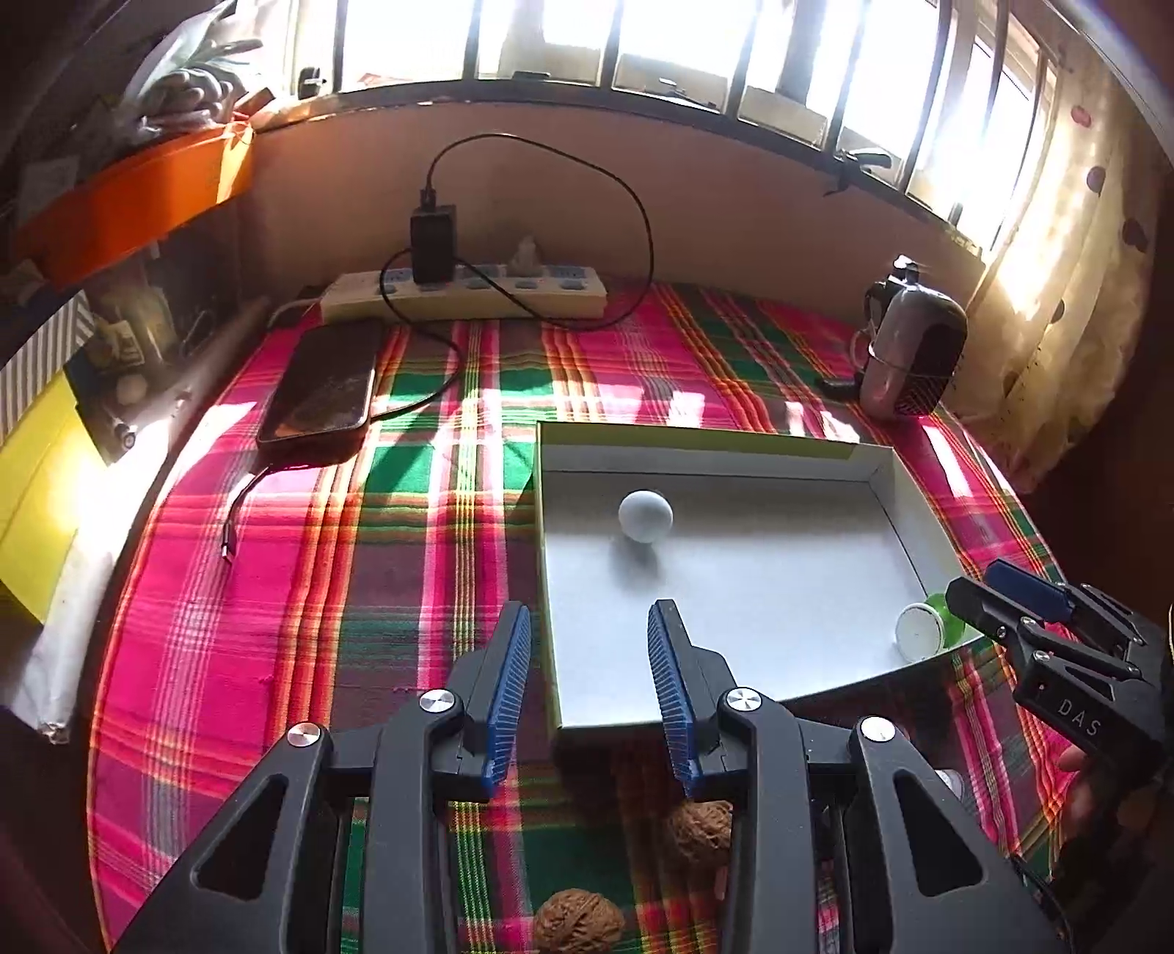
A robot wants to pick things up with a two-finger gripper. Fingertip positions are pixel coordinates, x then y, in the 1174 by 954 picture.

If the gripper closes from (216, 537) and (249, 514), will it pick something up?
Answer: Yes

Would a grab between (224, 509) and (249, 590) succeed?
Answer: No

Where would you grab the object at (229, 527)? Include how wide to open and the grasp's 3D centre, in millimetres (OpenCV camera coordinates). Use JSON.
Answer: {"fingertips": [[212, 539], [258, 534]], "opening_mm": 31, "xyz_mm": [-184, 20, 183]}

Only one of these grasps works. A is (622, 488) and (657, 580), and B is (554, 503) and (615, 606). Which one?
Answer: A

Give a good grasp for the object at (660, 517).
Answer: [[608, 487], [675, 580]]

